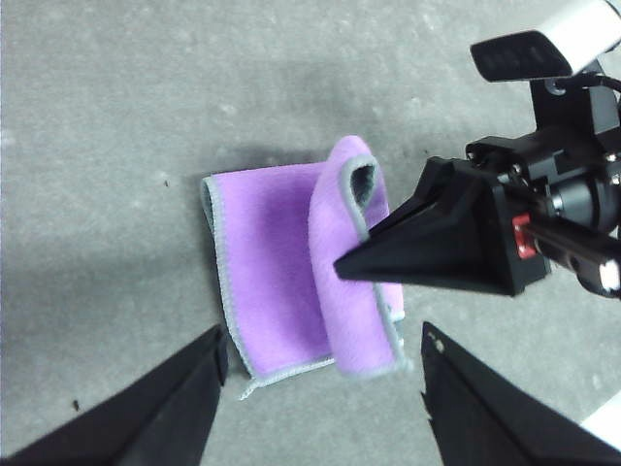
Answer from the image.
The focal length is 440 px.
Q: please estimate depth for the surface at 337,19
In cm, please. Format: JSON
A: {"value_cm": 37.2}
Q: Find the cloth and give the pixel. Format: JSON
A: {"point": [267, 282]}
